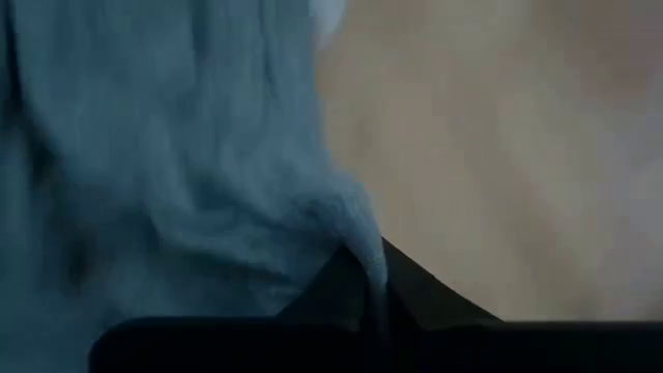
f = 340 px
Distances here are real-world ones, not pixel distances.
The spot at x=505, y=237 and the spot at x=355, y=281 sit about 19.0 cm from each other.
From the viewpoint of this photo, the spot at x=364, y=104 is 21.1 cm away.
As for the spot at x=203, y=178 and the spot at x=505, y=237, the farther away is the spot at x=505, y=237.
From the viewpoint of this photo, the spot at x=153, y=244 is 14.7 cm away.
The spot at x=645, y=266 sits 24.7 cm from the camera.
The real-world distance between the spot at x=623, y=119 and the spot at x=153, y=244 is approximately 32.9 cm.
The camera sees the spot at x=623, y=119 at a depth of 25.4 cm.
The distance of the spot at x=645, y=266 from the spot at x=203, y=178 is about 31.2 cm.
